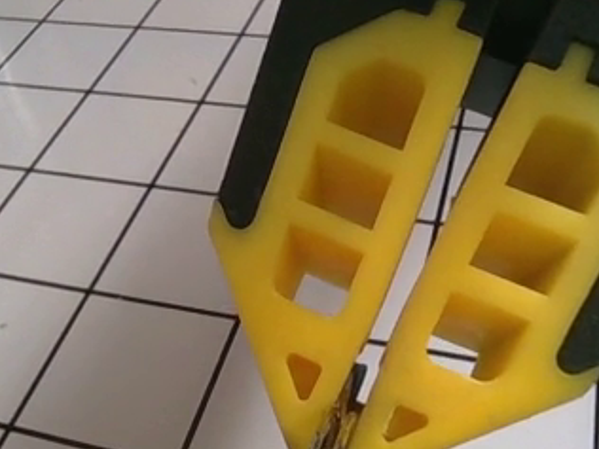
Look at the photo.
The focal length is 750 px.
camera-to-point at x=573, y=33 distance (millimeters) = 94
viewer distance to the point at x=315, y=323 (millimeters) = 101
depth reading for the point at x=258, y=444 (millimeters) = 378
